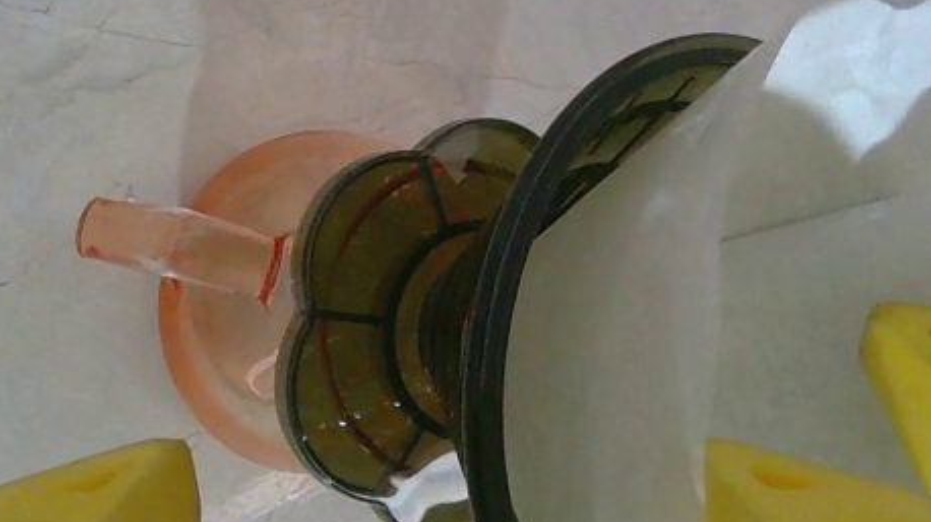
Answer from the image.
the location of the dripper at (397, 319) relative to the paper filter at (742, 360), in camera left/right, up/down, forward/back: 5.9cm left, 0.0cm up and 3.7cm forward
In the frame, the paper filter at (742, 360) relative to the orange cup at (224, 319) is on the right.
the paper filter at (742, 360) is the destination; in depth from the camera, the orange cup at (224, 319) goes closer
